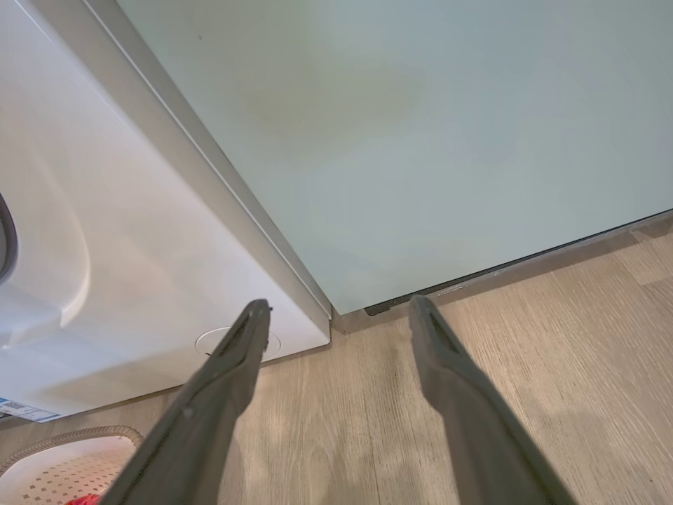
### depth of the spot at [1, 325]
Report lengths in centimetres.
39.2 cm

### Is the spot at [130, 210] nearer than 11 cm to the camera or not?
no

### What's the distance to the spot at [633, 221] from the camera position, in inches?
14.7 in

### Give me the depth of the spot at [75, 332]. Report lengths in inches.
15.3 in

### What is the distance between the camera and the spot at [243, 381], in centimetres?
8.0 cm

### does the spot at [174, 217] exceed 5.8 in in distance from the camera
yes

